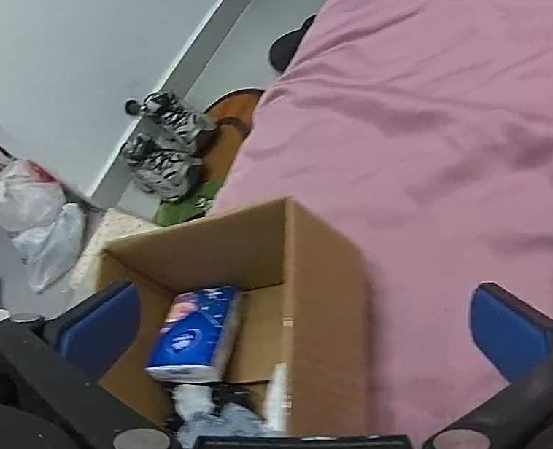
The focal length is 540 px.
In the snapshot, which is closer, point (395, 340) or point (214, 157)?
point (395, 340)

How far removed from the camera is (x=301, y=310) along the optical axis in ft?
0.821

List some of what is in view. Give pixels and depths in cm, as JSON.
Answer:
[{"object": "bed", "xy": [471, 55], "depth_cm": 36.5}]

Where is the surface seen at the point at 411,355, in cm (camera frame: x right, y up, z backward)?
(7.5, -7.5, -29.6)

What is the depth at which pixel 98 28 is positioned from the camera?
1.222 m

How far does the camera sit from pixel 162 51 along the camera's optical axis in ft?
4.477

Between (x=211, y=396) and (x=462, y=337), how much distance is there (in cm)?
15.9

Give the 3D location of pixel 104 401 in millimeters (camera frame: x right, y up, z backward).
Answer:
(-23, -25, -69)

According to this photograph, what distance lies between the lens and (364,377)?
283 millimetres

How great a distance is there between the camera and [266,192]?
0.416 m

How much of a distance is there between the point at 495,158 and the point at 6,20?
1.127 meters

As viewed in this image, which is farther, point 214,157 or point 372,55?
point 214,157

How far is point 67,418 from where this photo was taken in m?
0.064

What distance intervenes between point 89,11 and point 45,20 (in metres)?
0.118

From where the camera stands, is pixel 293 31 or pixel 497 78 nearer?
pixel 497 78

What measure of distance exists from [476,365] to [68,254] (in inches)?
46.67

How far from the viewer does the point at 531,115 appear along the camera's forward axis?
0.310m

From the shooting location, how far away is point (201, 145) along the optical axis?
1.209m
